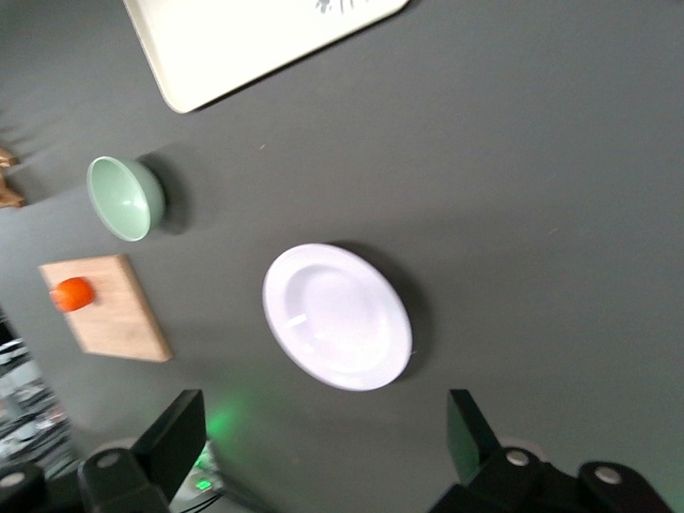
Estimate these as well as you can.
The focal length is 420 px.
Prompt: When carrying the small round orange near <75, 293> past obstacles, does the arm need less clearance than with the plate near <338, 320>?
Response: yes

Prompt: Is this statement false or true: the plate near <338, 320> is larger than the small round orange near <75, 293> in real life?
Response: true

